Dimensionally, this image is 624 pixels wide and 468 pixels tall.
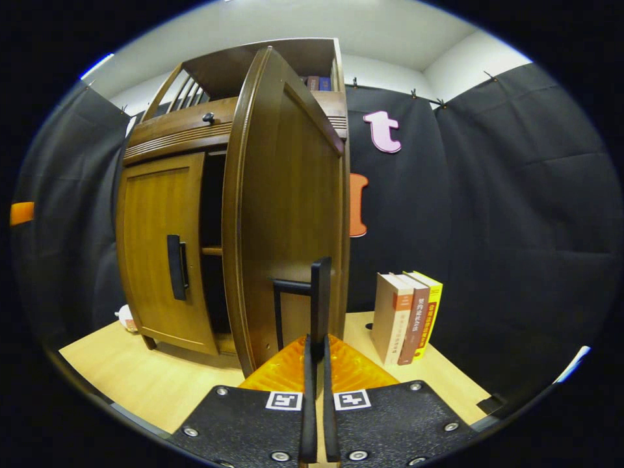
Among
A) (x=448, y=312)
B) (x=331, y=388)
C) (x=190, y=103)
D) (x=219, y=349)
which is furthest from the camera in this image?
(x=448, y=312)

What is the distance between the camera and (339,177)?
0.382 meters

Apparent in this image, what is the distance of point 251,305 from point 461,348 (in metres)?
1.197

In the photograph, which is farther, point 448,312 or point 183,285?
point 448,312

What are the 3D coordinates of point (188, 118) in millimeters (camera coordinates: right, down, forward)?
(-304, -325, 371)

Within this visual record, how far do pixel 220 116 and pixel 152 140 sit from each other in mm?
204

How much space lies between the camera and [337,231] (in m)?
0.377

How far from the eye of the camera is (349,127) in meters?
0.949

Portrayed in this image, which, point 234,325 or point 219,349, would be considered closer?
point 234,325

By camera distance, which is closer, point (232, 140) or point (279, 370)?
point (279, 370)

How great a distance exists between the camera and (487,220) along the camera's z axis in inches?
28.78

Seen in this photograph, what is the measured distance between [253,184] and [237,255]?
0.193 ft

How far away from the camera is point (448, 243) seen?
949 mm

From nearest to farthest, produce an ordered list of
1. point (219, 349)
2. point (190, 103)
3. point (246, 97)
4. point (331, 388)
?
point (331, 388) < point (246, 97) < point (219, 349) < point (190, 103)

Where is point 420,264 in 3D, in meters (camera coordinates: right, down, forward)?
(0.557, 0.174, 0.959)

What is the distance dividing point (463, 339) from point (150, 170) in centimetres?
148.1

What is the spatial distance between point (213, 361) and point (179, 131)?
734 mm

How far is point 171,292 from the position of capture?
40.8 centimetres

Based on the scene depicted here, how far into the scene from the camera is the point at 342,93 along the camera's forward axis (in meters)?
0.380

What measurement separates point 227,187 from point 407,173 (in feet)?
3.412

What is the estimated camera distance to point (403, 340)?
1.524 ft

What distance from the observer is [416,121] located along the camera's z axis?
96.2 centimetres

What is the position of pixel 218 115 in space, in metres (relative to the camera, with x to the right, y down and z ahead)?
(-0.216, -0.311, 0.371)
